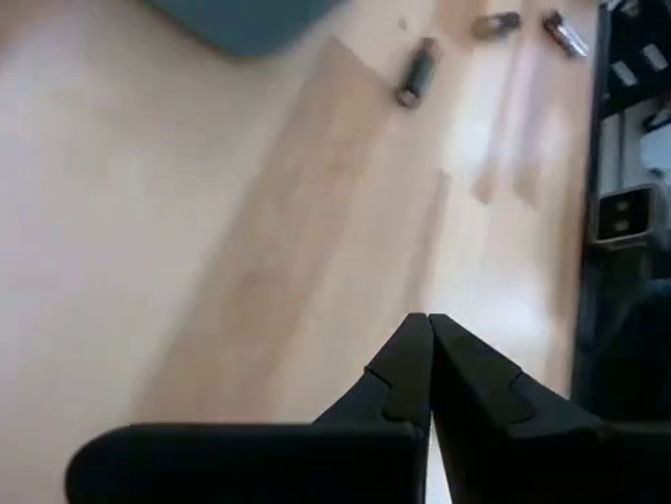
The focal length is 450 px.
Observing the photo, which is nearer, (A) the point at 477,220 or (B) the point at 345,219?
(B) the point at 345,219

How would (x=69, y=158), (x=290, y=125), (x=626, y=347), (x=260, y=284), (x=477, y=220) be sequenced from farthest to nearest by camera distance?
(x=626, y=347), (x=477, y=220), (x=290, y=125), (x=260, y=284), (x=69, y=158)

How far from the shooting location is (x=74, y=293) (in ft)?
0.490

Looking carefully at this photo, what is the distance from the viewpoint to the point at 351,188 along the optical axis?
0.215 m

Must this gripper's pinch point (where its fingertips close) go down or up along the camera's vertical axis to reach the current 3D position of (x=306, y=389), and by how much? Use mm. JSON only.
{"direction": "down", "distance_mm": 35}

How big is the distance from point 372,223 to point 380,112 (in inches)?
2.41

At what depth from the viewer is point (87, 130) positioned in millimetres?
160

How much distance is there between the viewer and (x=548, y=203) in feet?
0.995

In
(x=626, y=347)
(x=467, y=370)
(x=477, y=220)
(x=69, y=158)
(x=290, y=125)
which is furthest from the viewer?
(x=626, y=347)

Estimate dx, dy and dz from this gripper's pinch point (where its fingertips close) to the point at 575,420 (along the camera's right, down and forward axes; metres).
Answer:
(0.010, 0.002, -0.053)

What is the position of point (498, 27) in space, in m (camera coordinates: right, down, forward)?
(0.113, -0.155, 0.304)

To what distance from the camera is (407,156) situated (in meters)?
0.239

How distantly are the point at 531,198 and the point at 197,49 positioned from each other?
220 mm

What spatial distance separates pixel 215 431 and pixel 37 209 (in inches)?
5.58

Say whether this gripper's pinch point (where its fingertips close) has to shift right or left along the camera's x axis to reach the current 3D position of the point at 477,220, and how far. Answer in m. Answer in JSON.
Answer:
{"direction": "right", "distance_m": 0.062}

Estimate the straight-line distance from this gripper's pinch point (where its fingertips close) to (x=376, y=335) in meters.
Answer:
0.100

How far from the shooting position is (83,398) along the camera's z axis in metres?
0.145

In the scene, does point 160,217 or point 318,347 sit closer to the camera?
point 160,217

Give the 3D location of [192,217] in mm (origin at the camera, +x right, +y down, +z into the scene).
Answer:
(-52, -13, 173)

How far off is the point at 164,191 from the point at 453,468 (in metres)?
0.138

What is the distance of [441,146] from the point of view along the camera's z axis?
0.255 m

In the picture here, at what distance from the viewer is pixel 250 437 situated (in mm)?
35

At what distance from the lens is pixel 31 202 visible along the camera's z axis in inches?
5.83

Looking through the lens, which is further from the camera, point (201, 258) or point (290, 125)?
point (290, 125)

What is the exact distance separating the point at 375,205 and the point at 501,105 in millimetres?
140

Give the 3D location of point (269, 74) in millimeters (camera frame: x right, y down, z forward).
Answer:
(-29, -78, 203)

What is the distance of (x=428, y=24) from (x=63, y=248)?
0.755 ft
